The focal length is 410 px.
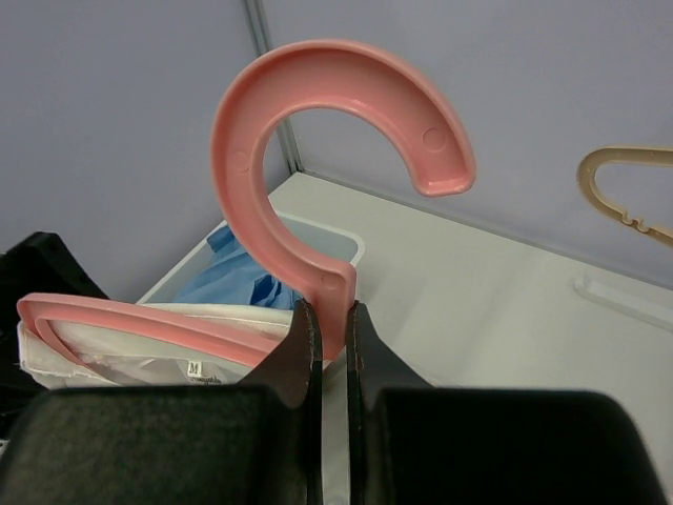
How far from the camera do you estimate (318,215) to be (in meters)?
0.99

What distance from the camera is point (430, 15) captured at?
0.67 meters

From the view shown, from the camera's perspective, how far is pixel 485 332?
27.60 inches

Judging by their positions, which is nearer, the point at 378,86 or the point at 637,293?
the point at 378,86

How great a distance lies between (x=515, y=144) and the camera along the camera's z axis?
0.73 meters

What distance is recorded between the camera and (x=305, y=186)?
1.08 m

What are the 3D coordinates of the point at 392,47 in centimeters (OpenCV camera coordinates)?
(9.5, -38.3, 75.0)

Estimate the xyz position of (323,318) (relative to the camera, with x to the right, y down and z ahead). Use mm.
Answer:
(-5, 18, 123)

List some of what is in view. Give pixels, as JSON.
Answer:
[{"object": "glossy pink hanger", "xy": [319, 76]}]

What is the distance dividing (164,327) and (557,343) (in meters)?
0.66

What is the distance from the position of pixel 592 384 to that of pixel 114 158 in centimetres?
89.3

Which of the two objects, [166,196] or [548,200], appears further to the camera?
[166,196]

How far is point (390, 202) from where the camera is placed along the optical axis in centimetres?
98.1

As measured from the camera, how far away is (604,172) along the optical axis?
66.9 cm

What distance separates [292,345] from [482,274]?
2.451 ft

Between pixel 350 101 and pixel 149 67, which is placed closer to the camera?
pixel 350 101

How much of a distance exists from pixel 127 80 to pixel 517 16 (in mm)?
653

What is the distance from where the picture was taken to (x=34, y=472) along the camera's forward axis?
0.096 ft
